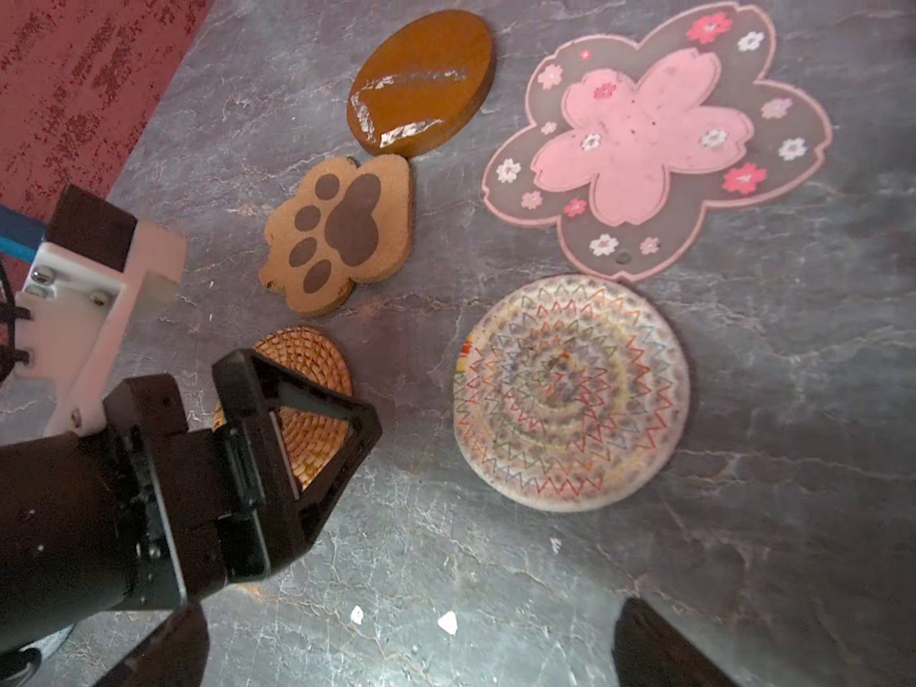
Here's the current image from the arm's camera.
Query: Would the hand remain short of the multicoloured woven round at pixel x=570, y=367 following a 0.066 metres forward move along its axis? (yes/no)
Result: Yes
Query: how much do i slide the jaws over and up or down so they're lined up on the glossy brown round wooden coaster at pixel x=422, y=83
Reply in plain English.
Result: The end effector points straight at the glossy brown round wooden coaster at pixel x=422, y=83 after shifting 0.02 metres right and 0.12 metres up.
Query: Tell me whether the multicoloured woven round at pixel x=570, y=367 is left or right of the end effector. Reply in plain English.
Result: Relative to the end effector, the multicoloured woven round at pixel x=570, y=367 falls on the right.
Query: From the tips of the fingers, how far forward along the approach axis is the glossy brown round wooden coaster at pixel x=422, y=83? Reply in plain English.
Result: The fingertips would draw even with the glossy brown round wooden coaster at pixel x=422, y=83 after a forward move of 0.29 metres.
